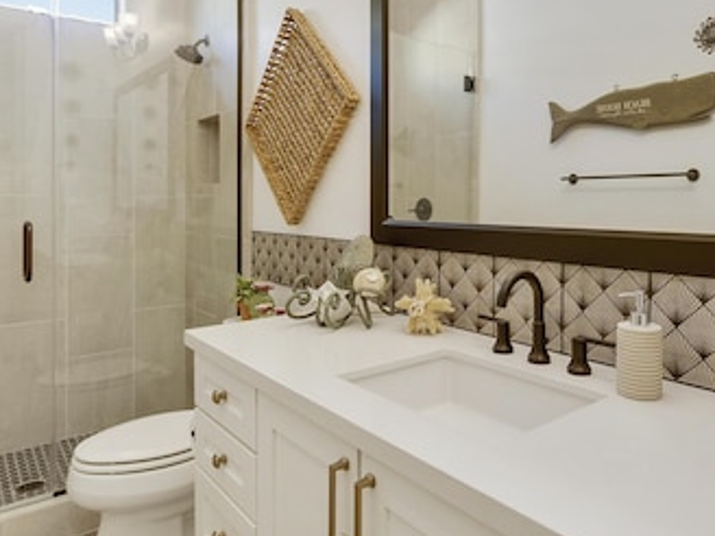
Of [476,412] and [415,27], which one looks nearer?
[476,412]

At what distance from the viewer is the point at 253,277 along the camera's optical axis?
2510 millimetres

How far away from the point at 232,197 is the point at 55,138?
743 millimetres

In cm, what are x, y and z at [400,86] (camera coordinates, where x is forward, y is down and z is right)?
(160, -55, 13)

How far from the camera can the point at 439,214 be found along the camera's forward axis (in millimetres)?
1517

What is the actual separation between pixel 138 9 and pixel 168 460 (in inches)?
73.7

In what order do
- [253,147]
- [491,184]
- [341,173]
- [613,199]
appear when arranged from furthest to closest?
[253,147], [341,173], [491,184], [613,199]

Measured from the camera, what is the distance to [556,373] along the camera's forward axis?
1.08m

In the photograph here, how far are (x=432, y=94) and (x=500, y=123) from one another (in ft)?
0.87

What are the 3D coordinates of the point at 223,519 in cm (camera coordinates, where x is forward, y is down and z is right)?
(141, 56, -29)

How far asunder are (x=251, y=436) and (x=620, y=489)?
791mm

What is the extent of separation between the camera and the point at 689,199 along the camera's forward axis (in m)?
0.94

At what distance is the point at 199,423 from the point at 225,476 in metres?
0.19

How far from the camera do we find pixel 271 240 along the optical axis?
7.74 feet

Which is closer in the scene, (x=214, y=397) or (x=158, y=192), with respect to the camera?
(x=214, y=397)

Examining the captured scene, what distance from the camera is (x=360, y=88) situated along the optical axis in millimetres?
1781

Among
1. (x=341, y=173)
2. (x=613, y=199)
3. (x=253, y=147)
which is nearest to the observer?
(x=613, y=199)

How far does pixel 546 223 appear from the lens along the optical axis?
1225mm

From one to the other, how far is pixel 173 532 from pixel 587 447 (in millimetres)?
1625

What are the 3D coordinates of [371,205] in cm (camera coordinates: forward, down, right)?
(172, -20, 5)

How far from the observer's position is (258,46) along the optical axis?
2394 millimetres

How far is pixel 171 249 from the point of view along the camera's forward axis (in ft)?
8.93
